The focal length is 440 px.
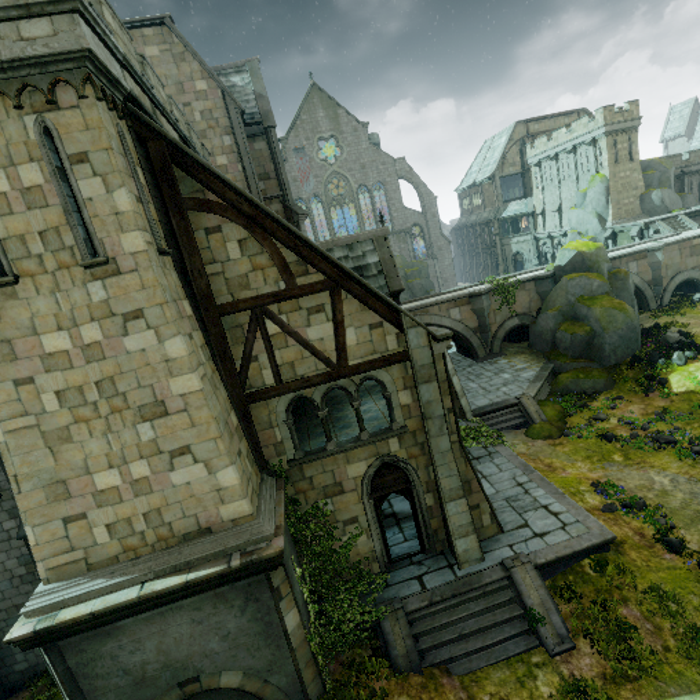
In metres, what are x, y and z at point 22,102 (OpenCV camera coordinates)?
(-5.64, -4.29, 8.15)

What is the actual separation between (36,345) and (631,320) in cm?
2718

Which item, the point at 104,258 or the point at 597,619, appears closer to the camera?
the point at 104,258

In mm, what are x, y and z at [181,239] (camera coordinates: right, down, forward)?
(-3939, -2611, 10764)

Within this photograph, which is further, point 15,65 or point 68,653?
point 68,653

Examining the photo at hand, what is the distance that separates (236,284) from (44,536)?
665 centimetres

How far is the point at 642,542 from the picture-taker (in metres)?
13.0

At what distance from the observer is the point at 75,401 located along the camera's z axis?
902cm

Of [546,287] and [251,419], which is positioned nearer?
[251,419]

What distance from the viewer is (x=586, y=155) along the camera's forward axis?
4404cm

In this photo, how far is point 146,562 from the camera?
30.7ft

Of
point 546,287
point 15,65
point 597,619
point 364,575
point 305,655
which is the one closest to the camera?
point 15,65

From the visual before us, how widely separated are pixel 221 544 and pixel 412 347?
6.61m

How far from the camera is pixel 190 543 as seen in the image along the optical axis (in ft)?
31.1

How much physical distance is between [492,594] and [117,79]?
15.1 meters

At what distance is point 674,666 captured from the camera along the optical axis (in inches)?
377

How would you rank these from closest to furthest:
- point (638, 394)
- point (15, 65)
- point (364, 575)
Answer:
point (15, 65) → point (364, 575) → point (638, 394)

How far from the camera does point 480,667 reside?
1075 centimetres

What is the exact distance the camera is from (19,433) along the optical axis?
8968 mm

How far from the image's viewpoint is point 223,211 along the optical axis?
10907 millimetres

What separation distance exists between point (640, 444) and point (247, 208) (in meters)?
18.3

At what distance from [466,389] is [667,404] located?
10.4 meters

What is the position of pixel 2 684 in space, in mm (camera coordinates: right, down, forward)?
(-10636, 10291, 14134)
